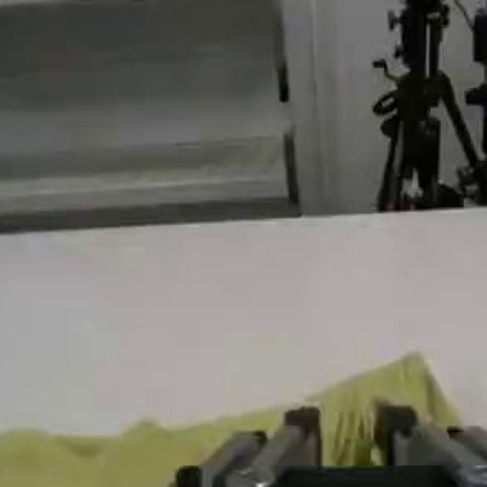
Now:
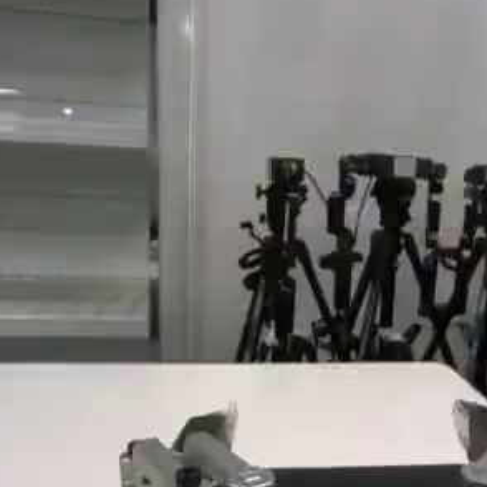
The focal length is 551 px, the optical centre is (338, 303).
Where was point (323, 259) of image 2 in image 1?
[469, 94]
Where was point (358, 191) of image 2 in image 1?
out of view
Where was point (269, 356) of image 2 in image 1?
[412, 207]
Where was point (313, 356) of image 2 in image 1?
[461, 206]
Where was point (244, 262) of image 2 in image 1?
[378, 108]
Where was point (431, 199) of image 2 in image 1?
out of view
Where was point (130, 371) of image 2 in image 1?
[272, 228]
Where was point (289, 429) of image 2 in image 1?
[454, 284]
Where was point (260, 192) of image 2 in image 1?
[394, 21]
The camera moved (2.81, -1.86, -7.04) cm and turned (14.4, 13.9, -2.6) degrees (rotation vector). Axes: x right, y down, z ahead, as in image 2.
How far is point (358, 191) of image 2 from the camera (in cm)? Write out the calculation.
In image 1: out of view, so can't triangulate
Depth ≈ 139.3 cm
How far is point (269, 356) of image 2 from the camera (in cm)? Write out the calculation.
In image 1: (412, 207)
Lens distortion: small
Corrected for the turn = (412, 207) rotated by (-14.4, -13.9, 2.6) degrees = (278, 348)
Parallax in x = 278 − 269 = 9 px, too small to triangulate
Depth ≈ 115.9 cm
